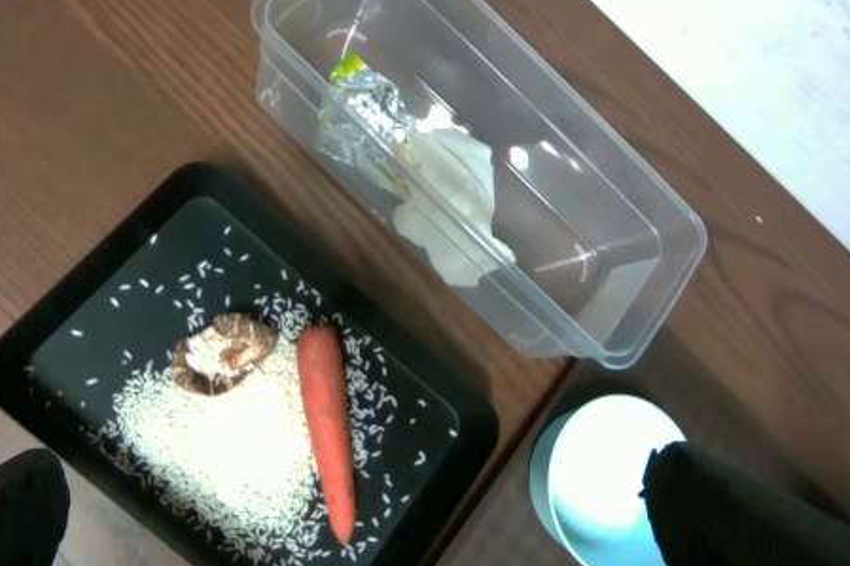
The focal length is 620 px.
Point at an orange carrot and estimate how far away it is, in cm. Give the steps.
Location: (322, 371)
Edge pixels: (315, 326), (346, 543)
Apparent size = √((346 − 315)² + (543 − 326)²) = 219 px
Physical size ≈ 13.7 cm
Distance from the camera = focal length × physical size ÷ apparent size = 620 × 13.7 ÷ 219 = 38.8 cm
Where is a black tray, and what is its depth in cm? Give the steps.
Location: (205, 214)
Edge pixels: (82, 263), (426, 548)
Apparent size = √((426 − 82)² + (548 − 263)²) = 447 px
Physical size ≈ 28.6 cm
Distance from the camera = focal length × physical size ÷ apparent size = 620 × 28.6 ÷ 447 = 39.7 cm
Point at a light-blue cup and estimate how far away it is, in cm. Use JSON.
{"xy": [595, 445], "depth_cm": 45.0}
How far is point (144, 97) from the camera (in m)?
0.429
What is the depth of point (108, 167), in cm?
41.0
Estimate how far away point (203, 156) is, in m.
0.431
